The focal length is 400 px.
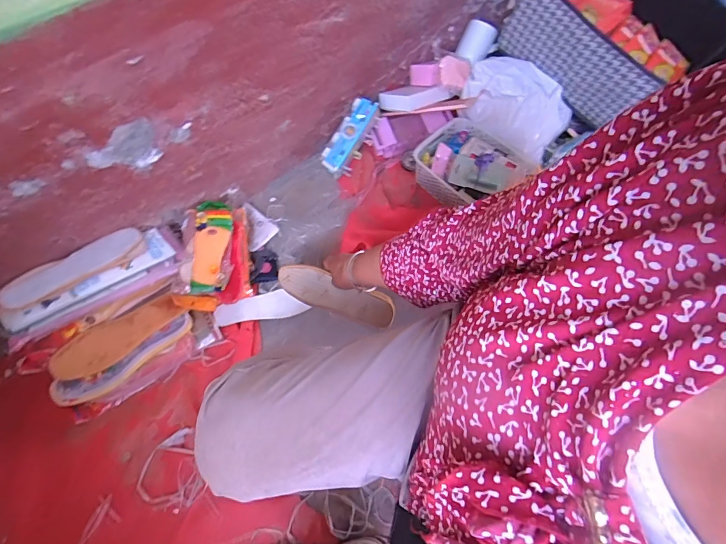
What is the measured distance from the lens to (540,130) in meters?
0.98

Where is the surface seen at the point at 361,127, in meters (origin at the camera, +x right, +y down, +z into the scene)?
(-0.004, -0.335, 0.924)

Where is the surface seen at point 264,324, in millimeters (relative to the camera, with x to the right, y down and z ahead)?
(-206, 109, 839)

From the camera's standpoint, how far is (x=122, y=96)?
0.60 m

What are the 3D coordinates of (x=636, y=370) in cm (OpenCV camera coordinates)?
(11.9, 4.3, 17.4)

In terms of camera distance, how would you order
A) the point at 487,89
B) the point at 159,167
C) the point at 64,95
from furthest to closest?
1. the point at 487,89
2. the point at 159,167
3. the point at 64,95

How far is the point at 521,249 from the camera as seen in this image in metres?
0.28

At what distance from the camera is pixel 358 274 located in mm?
606

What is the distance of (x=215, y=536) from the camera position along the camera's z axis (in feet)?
2.30

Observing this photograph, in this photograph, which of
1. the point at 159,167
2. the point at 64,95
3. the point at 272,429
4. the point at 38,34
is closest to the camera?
the point at 272,429

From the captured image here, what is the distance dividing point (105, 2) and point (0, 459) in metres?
0.80

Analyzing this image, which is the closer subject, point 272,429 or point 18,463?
point 272,429

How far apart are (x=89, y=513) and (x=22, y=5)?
30.35 inches

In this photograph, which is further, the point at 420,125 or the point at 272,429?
the point at 420,125

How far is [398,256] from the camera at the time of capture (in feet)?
1.64

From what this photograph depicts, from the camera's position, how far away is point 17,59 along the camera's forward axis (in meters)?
0.48

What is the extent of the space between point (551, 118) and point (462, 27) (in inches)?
13.76

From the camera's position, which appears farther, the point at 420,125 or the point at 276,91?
the point at 420,125

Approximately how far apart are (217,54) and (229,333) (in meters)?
0.52

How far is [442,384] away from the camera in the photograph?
0.28 metres

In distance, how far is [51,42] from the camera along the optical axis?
0.49 meters

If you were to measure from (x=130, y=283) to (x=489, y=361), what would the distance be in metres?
0.73

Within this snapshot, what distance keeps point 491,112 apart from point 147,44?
738 mm
